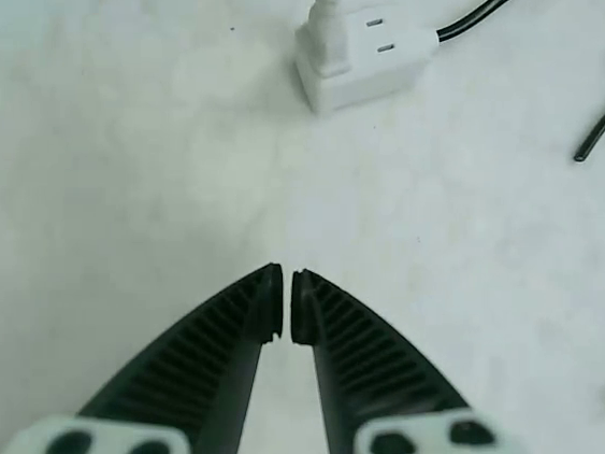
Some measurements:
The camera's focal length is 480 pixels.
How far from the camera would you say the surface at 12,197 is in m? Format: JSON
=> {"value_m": 0.186}
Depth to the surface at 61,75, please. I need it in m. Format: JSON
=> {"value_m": 0.201}
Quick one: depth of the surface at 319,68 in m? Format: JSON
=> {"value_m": 0.179}
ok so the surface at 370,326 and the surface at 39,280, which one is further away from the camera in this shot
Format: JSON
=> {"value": "surface at 39,280"}
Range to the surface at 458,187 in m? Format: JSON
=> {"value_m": 0.191}
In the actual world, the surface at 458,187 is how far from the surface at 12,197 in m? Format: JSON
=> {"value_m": 0.171}
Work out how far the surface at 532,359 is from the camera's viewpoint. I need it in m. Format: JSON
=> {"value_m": 0.172}
